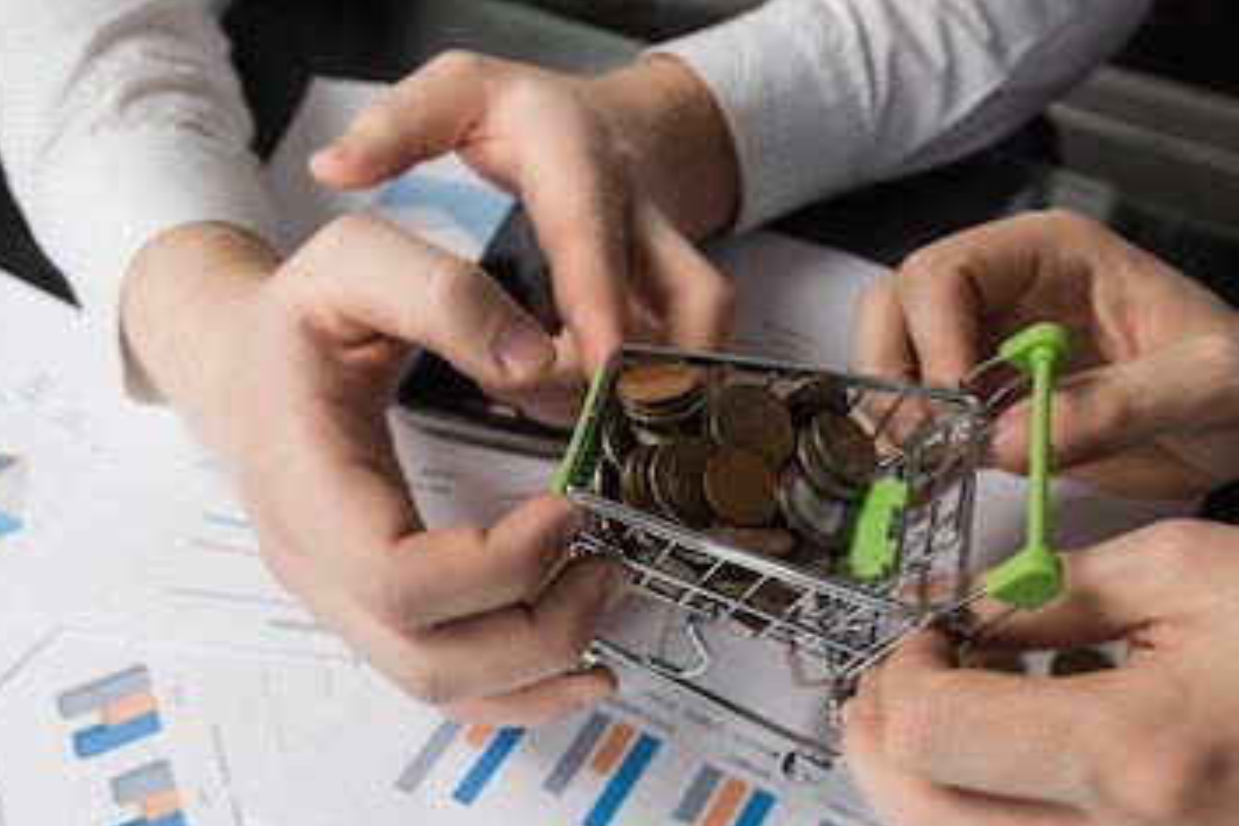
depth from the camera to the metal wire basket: 34.9 centimeters
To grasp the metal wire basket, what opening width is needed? 9.5 centimeters
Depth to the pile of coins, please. 34.9 centimeters
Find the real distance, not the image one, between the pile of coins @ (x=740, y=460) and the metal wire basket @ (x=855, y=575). 3.8 centimeters
